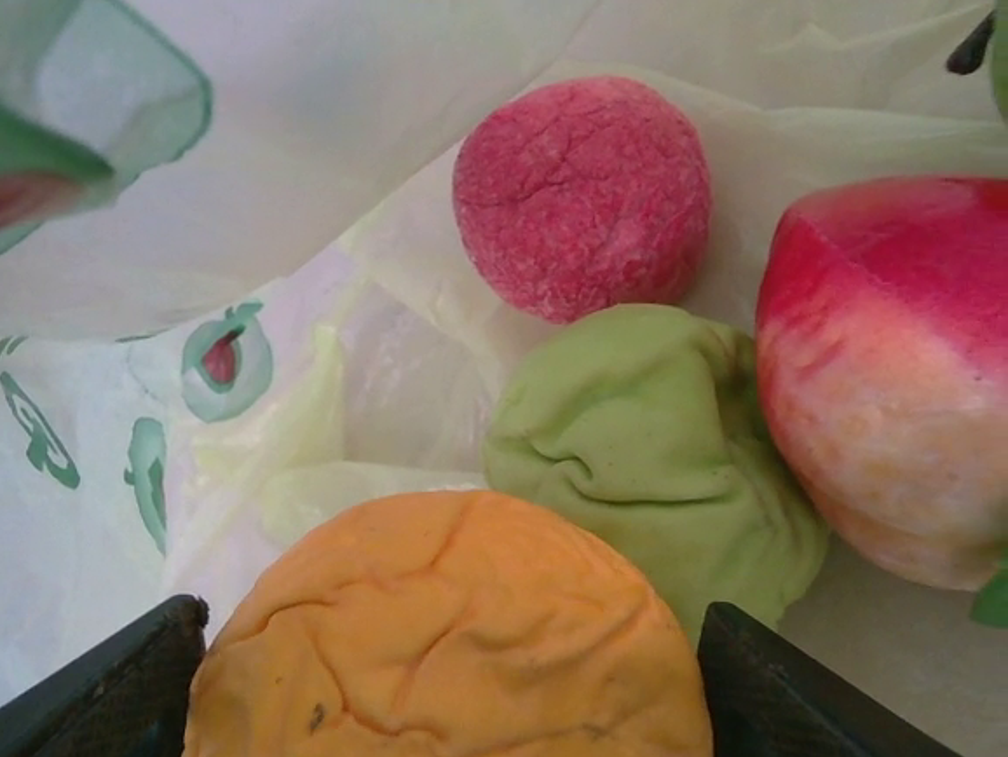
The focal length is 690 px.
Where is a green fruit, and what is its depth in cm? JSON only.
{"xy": [642, 450], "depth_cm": 10.8}
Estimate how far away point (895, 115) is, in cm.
14.8
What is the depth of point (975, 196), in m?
0.088
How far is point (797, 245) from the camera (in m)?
0.103
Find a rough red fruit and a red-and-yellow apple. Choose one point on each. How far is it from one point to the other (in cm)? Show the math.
Rough red fruit: at (585, 197), depth ≈ 14.2 cm
Red-and-yellow apple: at (895, 375), depth ≈ 8.4 cm
Gap in the image plane ≈ 4.7 cm
Depth gap = 14.2 - 8.4 = 5.8 cm
Total distance = √(gap in the image plane² + depth gap²) = √(4.7² + 5.8²) = 7.5 cm
